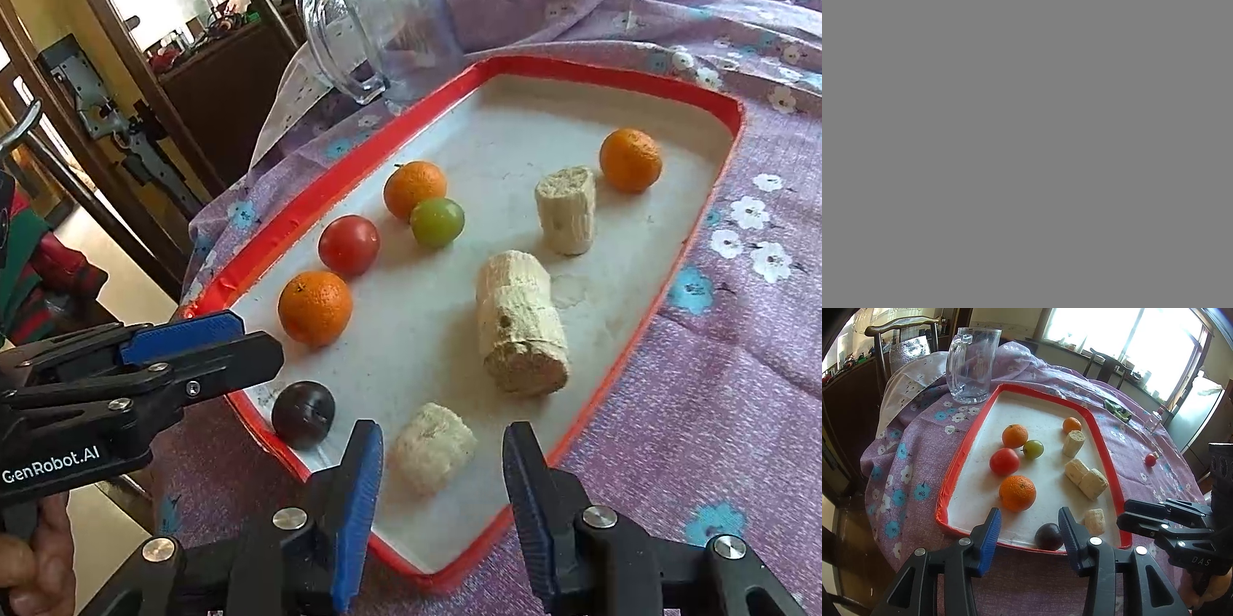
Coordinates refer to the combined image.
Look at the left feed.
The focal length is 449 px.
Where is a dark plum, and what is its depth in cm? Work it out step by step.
Position in the image: (303, 413)
Endpoints: (275, 400), (331, 428)
Apparent span = √((331 − 275)² + (428 − 400)²) = 63 px
True span ≈ 2.6 cm
Depth = focal length × true span / apparent span = 449 × 2.6 / 63 = 18.5 cm
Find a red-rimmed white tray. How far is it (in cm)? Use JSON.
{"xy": [644, 236], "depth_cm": 20.3}
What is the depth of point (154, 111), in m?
0.92
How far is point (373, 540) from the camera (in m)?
0.13
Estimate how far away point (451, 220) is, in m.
0.23
